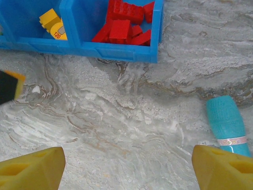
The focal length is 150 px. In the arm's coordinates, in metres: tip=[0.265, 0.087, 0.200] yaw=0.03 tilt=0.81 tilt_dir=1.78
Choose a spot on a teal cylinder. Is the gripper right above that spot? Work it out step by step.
Teal cylinder: pixel (227, 122)
Where the gripper would land: (148, 151)
Offset right in the image: about 0.117 m
Offset up in the image: about 0.037 m
Image right, in the arm's axes = (cos(yaw), sin(yaw)) = (cos(0.03), sin(0.03)) = (1.000, 0.030)
Image up, in the arm's axes = (-sin(yaw), cos(yaw)) = (-0.030, 1.000)
Move = offset right * image right + offset up * image up = 0.117 * (1.000, 0.030) + 0.037 * (-0.030, 1.000) = (0.116, 0.041) m
Target = tip + move = (0.265, 0.087) + (0.116, 0.041) = (0.381, 0.128) m
Distance to move = sqrt(0.116^2 + 0.041^2) = 0.123 m
Lined up (within 0.02 m)? 0.123 >= 0.02, so no
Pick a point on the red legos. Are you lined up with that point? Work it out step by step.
Red legos: pixel (126, 23)
Where the gripper would land: (148, 151)
Offset right in the image: about -0.021 m
Offset up in the image: about 0.211 m
Image right, in the arm's axes = (cos(yaw), sin(yaw)) = (cos(0.03), sin(0.03)) = (1.000, 0.030)
Image up, in the arm's axes = (-sin(yaw), cos(yaw)) = (-0.030, 1.000)
Move = offset right * image right + offset up * image up = -0.021 * (1.000, 0.030) + 0.211 * (-0.030, 1.000) = (-0.027, 0.210) m
Target = tip + move = (0.265, 0.087) + (-0.027, 0.210) = (0.238, 0.297) m
Distance to move = sqrt((-0.027)^2 + 0.210^2) = 0.212 m
Lined up (within 0.02 m)? 0.212 >= 0.02, so no
